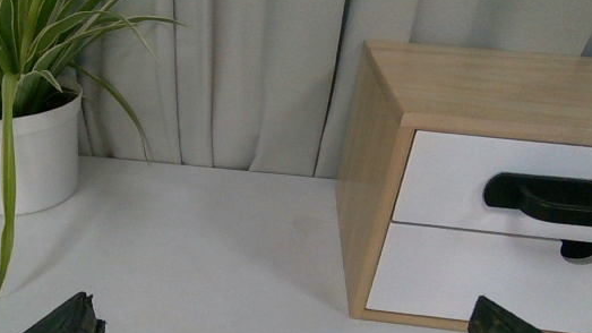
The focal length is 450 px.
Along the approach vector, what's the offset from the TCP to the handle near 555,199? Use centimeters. 20.7cm
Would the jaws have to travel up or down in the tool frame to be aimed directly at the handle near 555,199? down
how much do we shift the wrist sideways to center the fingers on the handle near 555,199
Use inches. 8.6in to the right
